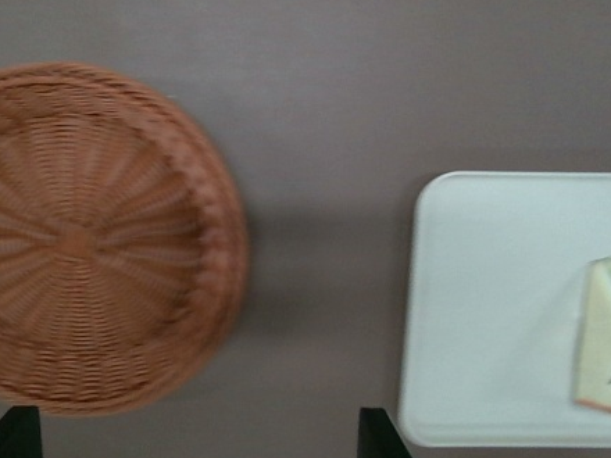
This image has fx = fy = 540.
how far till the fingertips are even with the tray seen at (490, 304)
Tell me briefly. Something like 32.6 cm.
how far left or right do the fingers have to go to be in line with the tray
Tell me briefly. About 24.2 cm to the right, I think.
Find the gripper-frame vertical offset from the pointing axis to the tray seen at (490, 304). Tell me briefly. Go 6.1 cm down.
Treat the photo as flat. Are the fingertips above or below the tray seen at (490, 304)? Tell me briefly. The fingertips appear below the tray seen at (490, 304) in the photo.
